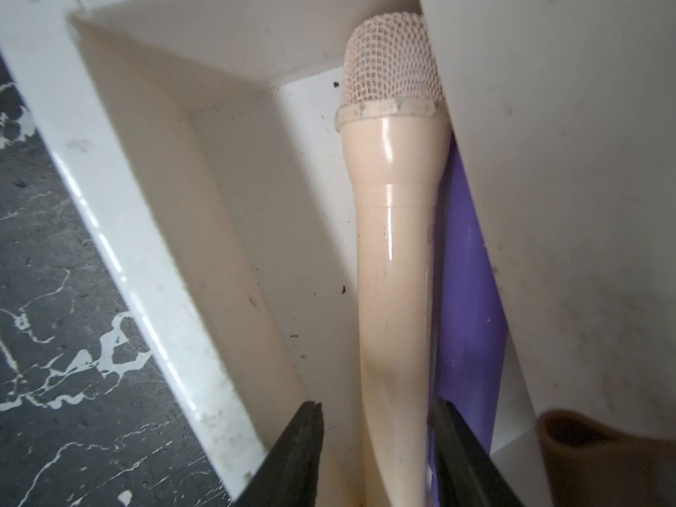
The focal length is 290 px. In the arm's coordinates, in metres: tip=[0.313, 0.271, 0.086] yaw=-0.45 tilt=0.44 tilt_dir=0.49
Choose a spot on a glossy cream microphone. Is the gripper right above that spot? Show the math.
Glossy cream microphone: at (393, 255)
Going straight down, the gripper lands at: (380, 391)
Offset right in the image ≈ 0.004 m
Offset up in the image ≈ 0.047 m
Image right, in the arm's axes = (cos(yaw), sin(yaw)) = (cos(-0.45), sin(-0.45)) = (0.900, -0.435)
Image up, in the arm's axes = (-sin(yaw), cos(yaw)) = (0.435, 0.900)
Move = offset right × image right + offset up × image up = 0.004 × (0.900, -0.435) + 0.047 × (0.435, 0.900) = (0.024, 0.041) m
New position = tip + move = (0.313, 0.271) + (0.024, 0.041) = (0.337, 0.312) m
Length of the move = √(0.024² + 0.041²) = 0.048 m
Lined up (within 0.02 m)? 0.048 ≥ 0.02, so no
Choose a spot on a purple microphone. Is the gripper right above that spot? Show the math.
Purple microphone: at (466, 301)
Going straight down, the gripper lands at: (380, 391)
Offset right in the image ≈ 0.034 m
Offset up in the image ≈ 0.030 m
Image right, in the arm's axes = (cos(yaw), sin(yaw)) = (cos(-0.45), sin(-0.45)) = (0.900, -0.435)
Image up, in the arm's axes = (-sin(yaw), cos(yaw)) = (0.435, 0.900)
Move = offset right × image right + offset up × image up = 0.034 × (0.900, -0.435) + 0.030 × (0.435, 0.900) = (0.044, 0.012) m
New position = tip + move = (0.313, 0.271) + (0.044, 0.012) = (0.357, 0.283) m
Length of the move = √(0.044² + 0.012²) = 0.046 m
Lined up (within 0.02 m)? 0.046 ≥ 0.02, so no
